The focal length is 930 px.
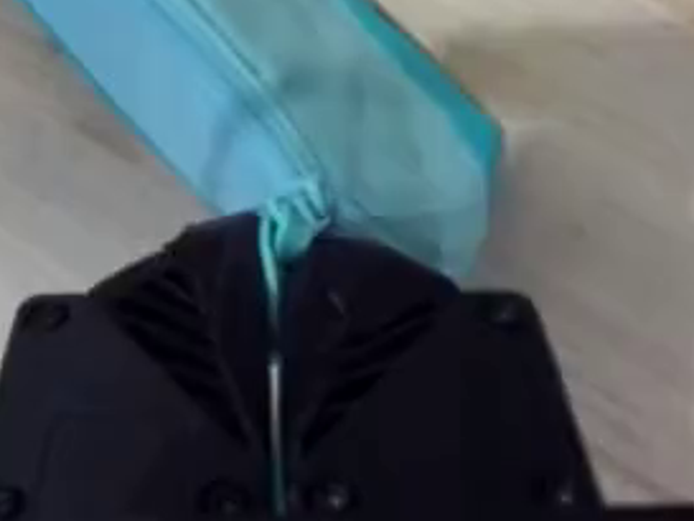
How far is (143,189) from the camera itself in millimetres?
327

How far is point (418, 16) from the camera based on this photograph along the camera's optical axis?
0.999 ft

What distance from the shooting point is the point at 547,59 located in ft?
0.990

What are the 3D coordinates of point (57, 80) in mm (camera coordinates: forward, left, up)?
(324, 105, 65)

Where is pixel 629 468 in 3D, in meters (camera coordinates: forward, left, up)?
(0.320, -0.091, -0.067)

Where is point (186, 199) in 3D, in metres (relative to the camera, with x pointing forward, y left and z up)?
(0.325, 0.057, 0.022)

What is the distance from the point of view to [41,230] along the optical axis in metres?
0.334

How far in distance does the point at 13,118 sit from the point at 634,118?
0.703 feet

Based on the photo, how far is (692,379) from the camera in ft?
1.027

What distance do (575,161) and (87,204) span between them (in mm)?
170

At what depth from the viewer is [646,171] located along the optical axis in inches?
11.96

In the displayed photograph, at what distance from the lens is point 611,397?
317 millimetres

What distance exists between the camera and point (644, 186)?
305 millimetres

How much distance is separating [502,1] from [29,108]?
17.0 cm

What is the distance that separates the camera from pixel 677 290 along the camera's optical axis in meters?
0.309
